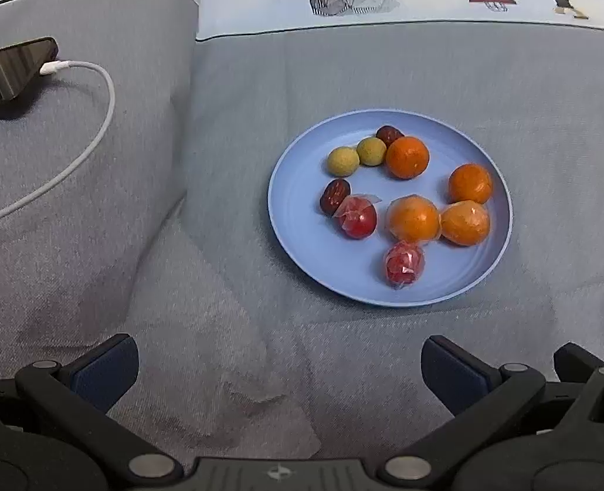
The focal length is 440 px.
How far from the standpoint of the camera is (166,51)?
344 mm

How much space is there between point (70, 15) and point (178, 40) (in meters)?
0.109

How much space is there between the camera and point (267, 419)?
258mm

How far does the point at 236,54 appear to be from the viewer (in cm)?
49.3

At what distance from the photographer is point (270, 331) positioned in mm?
306

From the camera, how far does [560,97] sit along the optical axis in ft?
1.380

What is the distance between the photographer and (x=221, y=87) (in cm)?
46.1

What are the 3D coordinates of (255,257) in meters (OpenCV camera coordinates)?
(-0.036, 0.010, 0.340)

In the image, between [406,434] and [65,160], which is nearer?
[65,160]

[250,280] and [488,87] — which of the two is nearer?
[250,280]

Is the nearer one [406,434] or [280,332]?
[406,434]

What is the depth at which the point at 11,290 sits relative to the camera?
0.189 metres

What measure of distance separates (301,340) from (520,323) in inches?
6.47

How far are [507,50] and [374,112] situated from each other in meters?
0.244

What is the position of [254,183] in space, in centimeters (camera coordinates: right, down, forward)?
(-4.2, -5.5, 38.3)

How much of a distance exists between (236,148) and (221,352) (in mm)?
215

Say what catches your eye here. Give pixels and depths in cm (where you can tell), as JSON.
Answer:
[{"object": "grey pillow", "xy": [50, 193]}, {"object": "white charging cable", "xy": [83, 156]}, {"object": "blue plate", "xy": [296, 217], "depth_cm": 35.0}]

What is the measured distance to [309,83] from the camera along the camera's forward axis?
45.5 centimetres
